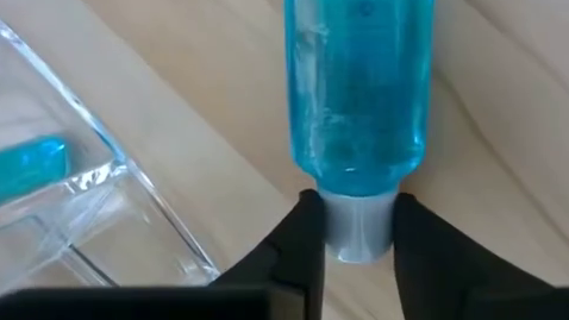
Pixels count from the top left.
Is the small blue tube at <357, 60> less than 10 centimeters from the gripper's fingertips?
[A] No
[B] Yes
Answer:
B
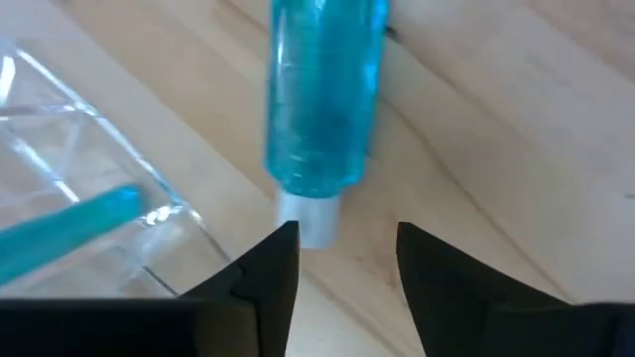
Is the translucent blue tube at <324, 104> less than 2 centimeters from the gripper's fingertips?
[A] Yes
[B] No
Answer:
B
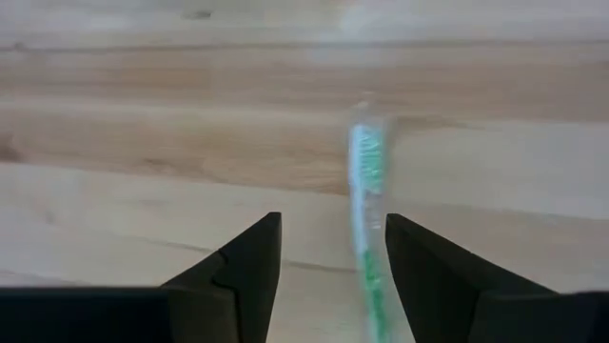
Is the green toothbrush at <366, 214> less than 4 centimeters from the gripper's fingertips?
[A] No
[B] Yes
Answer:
A
